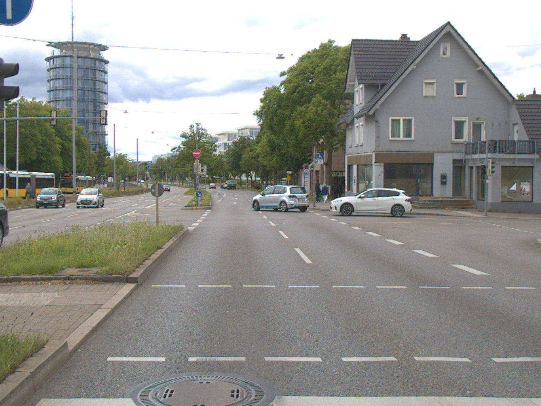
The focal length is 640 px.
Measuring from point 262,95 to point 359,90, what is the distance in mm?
16625

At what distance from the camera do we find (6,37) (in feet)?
24.1

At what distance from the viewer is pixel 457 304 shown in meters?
8.66

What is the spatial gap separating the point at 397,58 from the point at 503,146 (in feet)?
38.1

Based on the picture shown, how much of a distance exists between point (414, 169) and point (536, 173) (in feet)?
25.4

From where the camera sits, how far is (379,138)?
43.9m

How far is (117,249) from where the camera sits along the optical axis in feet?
41.2

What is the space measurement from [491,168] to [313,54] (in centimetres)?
2852

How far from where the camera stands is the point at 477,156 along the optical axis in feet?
138

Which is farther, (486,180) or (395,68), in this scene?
(395,68)

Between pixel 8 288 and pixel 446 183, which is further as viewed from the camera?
pixel 446 183

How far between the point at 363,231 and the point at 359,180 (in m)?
28.3

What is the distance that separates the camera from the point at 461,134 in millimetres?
44830

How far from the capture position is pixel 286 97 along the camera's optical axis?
60.9 meters

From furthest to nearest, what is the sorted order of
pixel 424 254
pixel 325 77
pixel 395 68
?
pixel 325 77 → pixel 395 68 → pixel 424 254

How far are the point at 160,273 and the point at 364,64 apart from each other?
3888 centimetres

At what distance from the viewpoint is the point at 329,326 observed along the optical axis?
711 centimetres

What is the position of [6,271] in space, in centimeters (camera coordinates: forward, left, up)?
(979, 407, -101)

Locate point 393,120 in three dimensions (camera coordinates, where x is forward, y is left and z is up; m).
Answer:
(44.24, -8.53, 5.42)

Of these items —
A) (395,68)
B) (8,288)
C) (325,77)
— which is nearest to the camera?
(8,288)

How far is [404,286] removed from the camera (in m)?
10.0

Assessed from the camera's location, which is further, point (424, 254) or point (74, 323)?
point (424, 254)

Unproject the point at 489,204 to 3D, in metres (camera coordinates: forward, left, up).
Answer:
(40.69, -13.85, -0.10)
